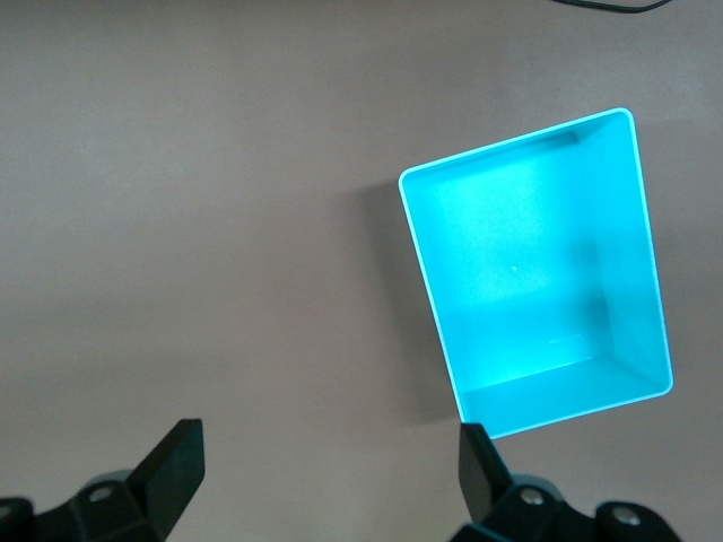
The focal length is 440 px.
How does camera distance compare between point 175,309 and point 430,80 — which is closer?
point 430,80

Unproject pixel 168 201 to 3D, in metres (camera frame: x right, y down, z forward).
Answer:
(-0.245, -0.089, 0.545)

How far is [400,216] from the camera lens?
1.801ft

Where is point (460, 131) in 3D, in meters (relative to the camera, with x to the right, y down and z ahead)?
(0.116, -0.171, 0.528)

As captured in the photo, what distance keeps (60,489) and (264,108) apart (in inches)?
24.09

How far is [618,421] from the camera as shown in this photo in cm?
60.5

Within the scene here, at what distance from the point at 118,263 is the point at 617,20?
0.676 m

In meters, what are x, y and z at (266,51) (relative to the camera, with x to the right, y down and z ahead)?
(-0.115, -0.260, 0.510)

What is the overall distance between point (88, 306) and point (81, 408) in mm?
149

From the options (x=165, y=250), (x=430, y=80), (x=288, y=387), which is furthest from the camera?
(x=288, y=387)

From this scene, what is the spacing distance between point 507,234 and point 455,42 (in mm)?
237

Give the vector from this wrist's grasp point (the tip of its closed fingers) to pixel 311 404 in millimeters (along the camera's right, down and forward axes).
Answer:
(-62, 122, 437)

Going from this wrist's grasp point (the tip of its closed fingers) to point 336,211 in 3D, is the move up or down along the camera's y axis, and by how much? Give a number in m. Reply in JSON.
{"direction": "up", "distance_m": 0.136}

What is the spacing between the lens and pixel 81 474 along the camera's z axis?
0.622 meters

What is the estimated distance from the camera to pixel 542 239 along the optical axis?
0.553 meters

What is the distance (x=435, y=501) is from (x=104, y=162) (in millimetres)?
641

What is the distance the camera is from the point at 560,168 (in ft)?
1.758

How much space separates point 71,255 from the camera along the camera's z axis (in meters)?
0.559

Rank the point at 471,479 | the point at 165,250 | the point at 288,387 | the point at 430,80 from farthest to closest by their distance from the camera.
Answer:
the point at 288,387
the point at 165,250
the point at 430,80
the point at 471,479

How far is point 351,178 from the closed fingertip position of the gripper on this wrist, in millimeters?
415

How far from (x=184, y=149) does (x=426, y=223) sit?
311mm

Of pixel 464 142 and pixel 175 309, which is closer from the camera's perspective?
pixel 464 142

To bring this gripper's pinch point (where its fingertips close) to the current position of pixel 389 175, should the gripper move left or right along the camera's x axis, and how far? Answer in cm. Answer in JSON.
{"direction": "right", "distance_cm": 4.2}

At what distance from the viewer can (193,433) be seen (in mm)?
142

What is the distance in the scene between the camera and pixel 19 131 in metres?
0.529

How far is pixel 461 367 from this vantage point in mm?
587
